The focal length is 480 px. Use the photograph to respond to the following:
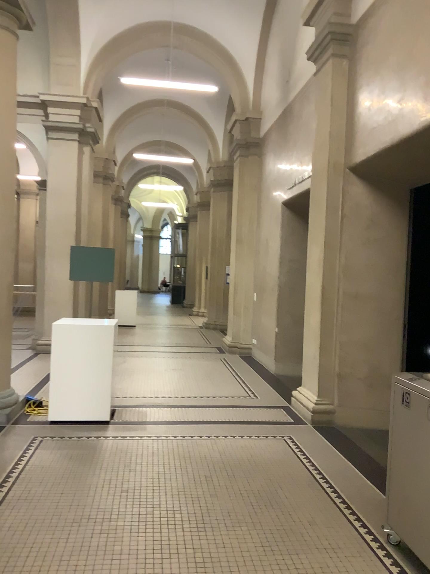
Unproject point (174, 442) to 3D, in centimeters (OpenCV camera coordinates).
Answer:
(-36, 146, 435)

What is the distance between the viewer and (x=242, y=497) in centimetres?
332

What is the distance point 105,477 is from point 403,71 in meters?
3.99

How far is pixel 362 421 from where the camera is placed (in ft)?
16.3

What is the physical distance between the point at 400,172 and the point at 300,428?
8.85 feet

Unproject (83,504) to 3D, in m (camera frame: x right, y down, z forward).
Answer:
(-0.86, 1.46, 3.12)

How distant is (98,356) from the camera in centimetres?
483

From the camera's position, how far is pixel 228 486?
137 inches

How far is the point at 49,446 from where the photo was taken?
4.10m

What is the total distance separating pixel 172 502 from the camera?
3.20 meters

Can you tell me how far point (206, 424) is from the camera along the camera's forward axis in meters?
4.88

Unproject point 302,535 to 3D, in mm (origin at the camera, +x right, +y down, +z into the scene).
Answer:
(532, 1536, 2879)

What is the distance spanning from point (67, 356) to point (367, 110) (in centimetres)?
384

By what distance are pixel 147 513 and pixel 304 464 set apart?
147 cm

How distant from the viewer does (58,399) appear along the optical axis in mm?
4824

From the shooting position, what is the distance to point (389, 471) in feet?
9.24
